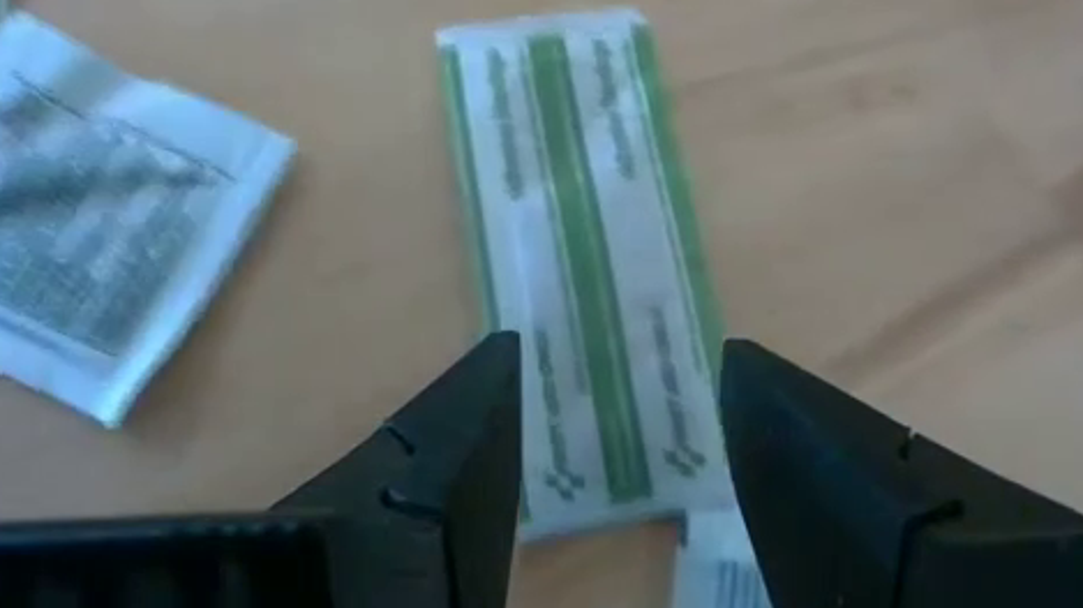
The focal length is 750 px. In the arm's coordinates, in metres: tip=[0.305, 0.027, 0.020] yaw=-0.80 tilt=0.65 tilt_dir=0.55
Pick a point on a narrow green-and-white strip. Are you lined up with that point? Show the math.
Narrow green-and-white strip: pixel (580, 255)
Spot straight below the gripper: (607, 379)
Error right in the image ≈ -0.005 m
Error up in the image ≈ 0.021 m
Image right, in the arm's axes = (cos(yaw), sin(yaw)) = (cos(-0.80), sin(-0.80)) = (0.697, -0.717)
Image up, in the arm's axes = (-sin(yaw), cos(yaw)) = (0.717, 0.697)
Move = error right · image right + error up · image up = -0.005 · (0.697, -0.717) + 0.021 · (0.717, 0.697) = (0.012, 0.018) m
Goal = tip + move = (0.305, 0.027) + (0.012, 0.018) = (0.317, 0.045) m
Length of the move = √(0.012² + 0.018²) = 0.022 m
Lined up (within 0.02 m)? 0.022 ≥ 0.02, so no
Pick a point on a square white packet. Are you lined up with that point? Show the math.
Square white packet: pixel (61, 220)
Spot straight below the gripper: (607, 379)
Error right in the image ≈ -0.091 m
Error up in the image ≈ 0.026 m
Image right, in the arm's axes = (cos(yaw), sin(yaw)) = (cos(-0.80), sin(-0.80)) = (0.697, -0.717)
Image up, in the arm's axes = (-sin(yaw), cos(yaw)) = (0.717, 0.697)
Move = error right · image right + error up · image up = -0.091 · (0.697, -0.717) + 0.026 · (0.717, 0.697) = (-0.045, 0.083) m
Goal = tip + move = (0.305, 0.027) + (-0.045, 0.083) = (0.260, 0.110) m
Length of the move = √((-0.045)² + 0.083²) = 0.094 m
Lined up (within 0.02 m)? 0.094 ≥ 0.02, so no
